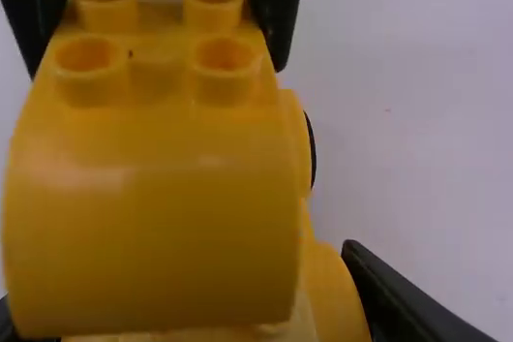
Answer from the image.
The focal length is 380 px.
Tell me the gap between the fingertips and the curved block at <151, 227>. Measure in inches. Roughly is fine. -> 2
